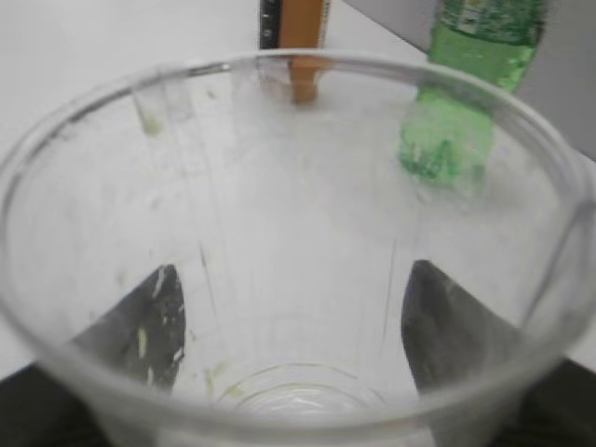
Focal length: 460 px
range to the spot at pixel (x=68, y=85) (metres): 0.36
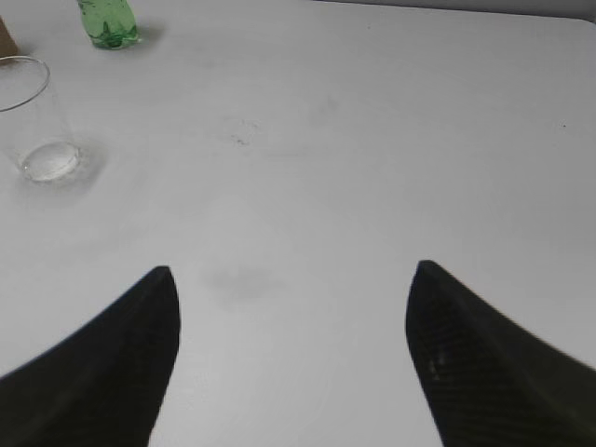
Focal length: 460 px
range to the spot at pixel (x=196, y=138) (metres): 0.47
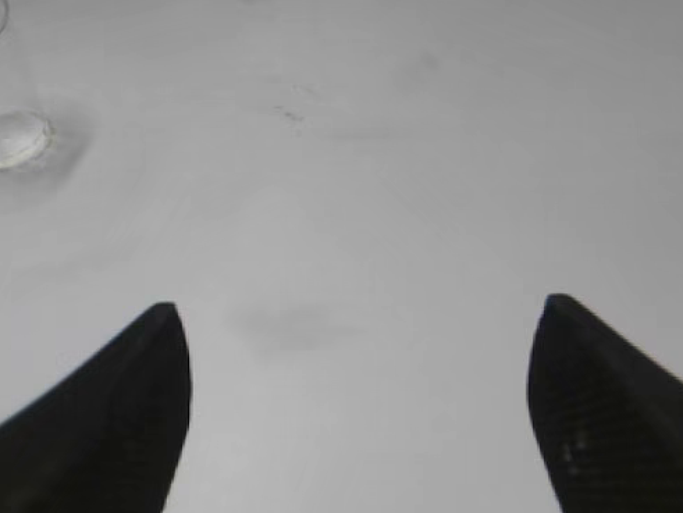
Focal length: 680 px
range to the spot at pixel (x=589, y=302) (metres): 0.36
